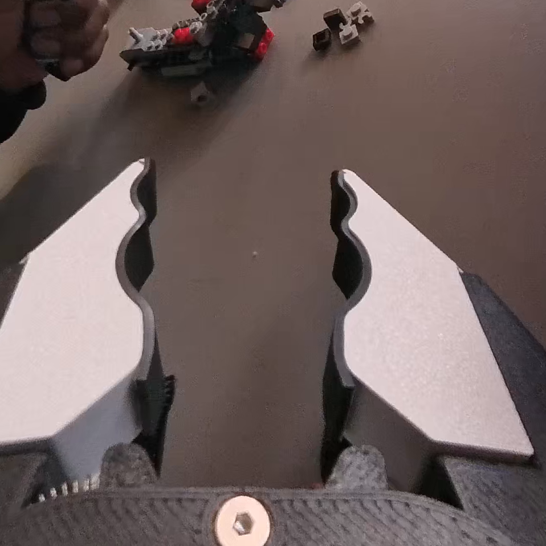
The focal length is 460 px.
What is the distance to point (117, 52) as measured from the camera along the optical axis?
32.8cm

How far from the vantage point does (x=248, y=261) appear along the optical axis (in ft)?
0.627

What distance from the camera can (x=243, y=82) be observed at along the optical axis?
23.1 cm

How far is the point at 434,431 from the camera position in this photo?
69 millimetres

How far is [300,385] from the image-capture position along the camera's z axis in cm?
16.3

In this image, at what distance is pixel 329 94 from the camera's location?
0.645 ft

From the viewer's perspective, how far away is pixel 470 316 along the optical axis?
87mm

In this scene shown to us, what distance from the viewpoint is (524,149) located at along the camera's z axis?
146 millimetres

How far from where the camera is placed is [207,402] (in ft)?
0.593
